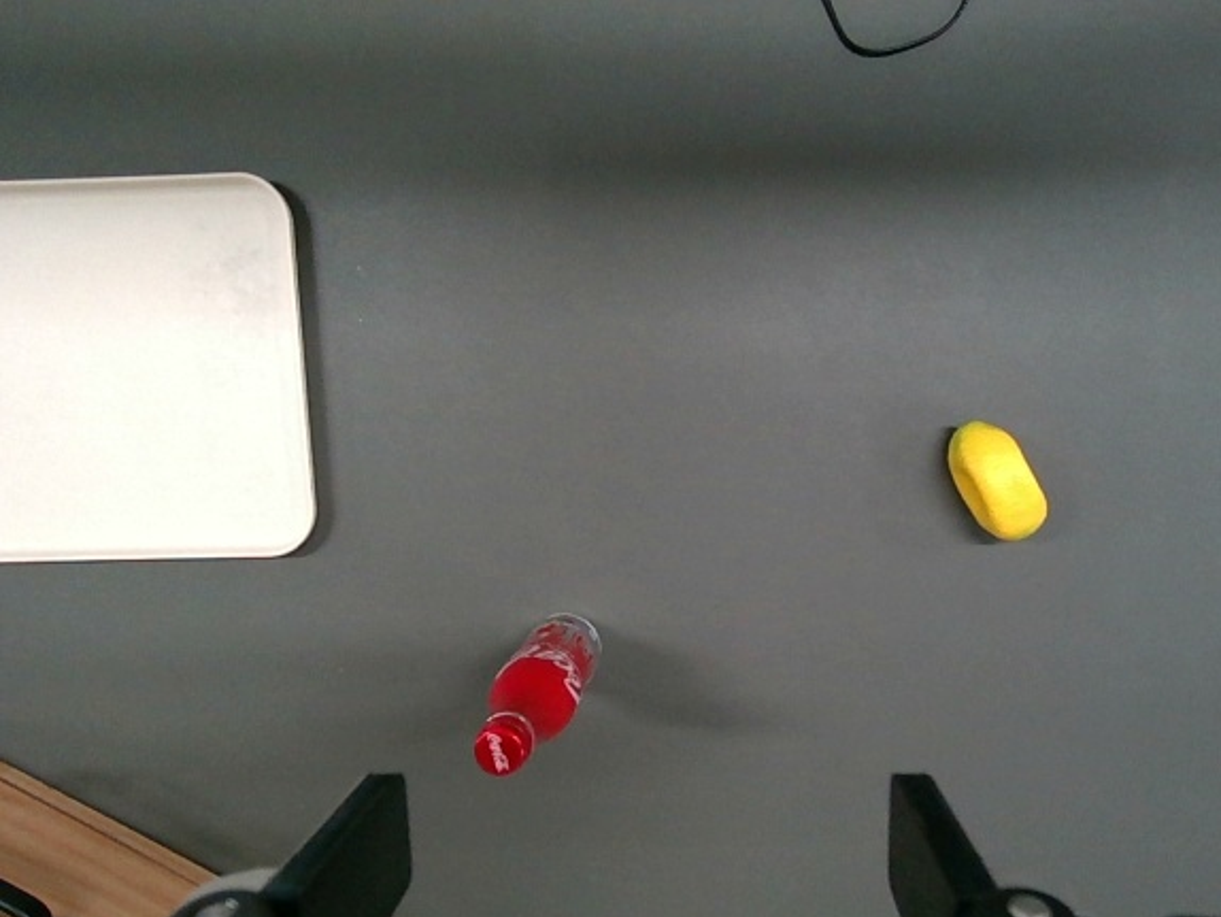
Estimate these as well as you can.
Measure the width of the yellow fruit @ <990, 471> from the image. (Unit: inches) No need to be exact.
2
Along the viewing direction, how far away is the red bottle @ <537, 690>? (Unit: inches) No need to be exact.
19
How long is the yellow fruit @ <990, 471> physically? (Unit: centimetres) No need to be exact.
8
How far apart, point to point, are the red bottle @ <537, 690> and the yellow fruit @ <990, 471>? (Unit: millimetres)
320
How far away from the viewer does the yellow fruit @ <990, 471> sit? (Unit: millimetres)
537
